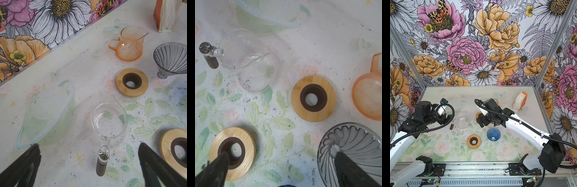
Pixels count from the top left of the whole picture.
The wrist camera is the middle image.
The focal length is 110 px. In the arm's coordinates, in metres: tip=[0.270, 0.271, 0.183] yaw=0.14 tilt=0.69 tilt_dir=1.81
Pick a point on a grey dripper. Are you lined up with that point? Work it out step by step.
Grey dripper: pixel (356, 149)
Spot straight below the gripper: (287, 134)
Gap right in the image: about 0.126 m
Gap up in the image: about -0.020 m
Image right, in the arm's axes = (cos(yaw), sin(yaw)) = (cos(0.14), sin(0.14)) = (0.990, 0.140)
Image up, in the arm's axes = (-sin(yaw), cos(yaw)) = (-0.140, 0.990)
Move = gap right * image right + gap up * image up = 0.126 * (0.990, 0.140) + (-0.020) * (-0.140, 0.990) = (0.128, -0.002) m
Goal = tip + move = (0.270, 0.271) + (0.128, -0.002) = (0.398, 0.269) m
Distance to move = sqrt(0.128^2 + (-0.002)^2) = 0.128 m
Lined up (within 0.02 m)? 0.128 >= 0.02, so no
